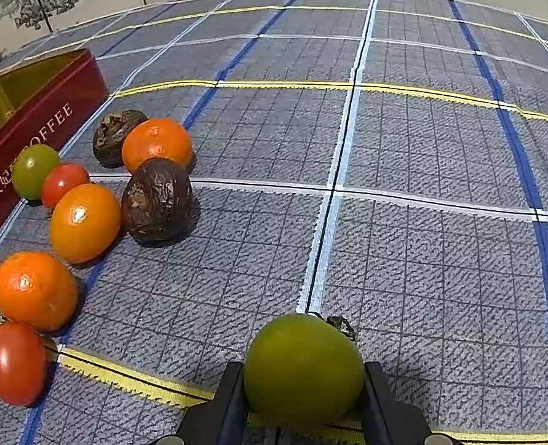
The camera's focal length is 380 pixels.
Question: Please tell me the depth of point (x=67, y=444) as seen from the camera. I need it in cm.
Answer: 11.3

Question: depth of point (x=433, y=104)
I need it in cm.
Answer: 22.9

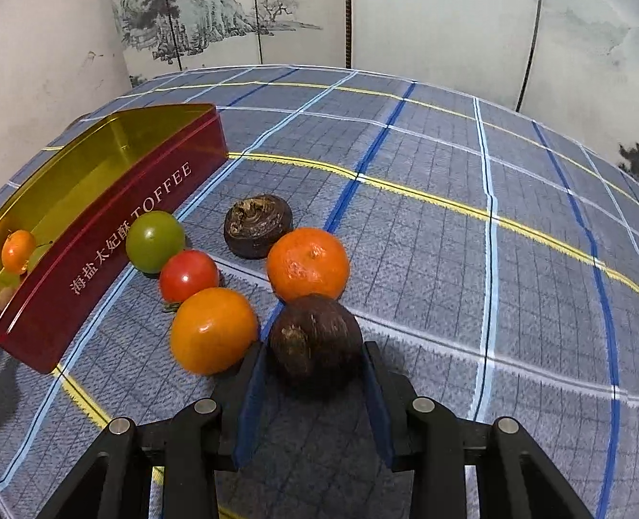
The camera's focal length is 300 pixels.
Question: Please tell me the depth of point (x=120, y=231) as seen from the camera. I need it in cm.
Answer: 15.1

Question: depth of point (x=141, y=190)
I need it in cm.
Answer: 15.9

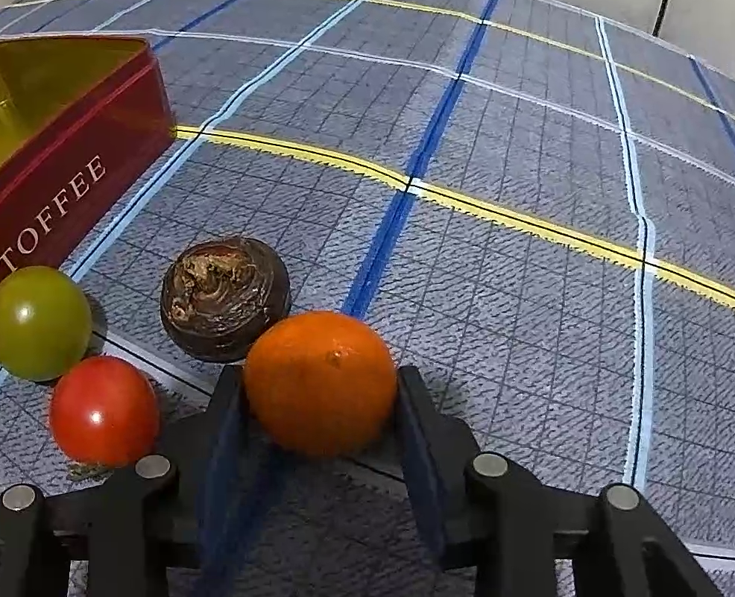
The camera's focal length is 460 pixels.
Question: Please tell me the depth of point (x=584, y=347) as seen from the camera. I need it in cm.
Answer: 14.2

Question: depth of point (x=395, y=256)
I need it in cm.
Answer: 16.0

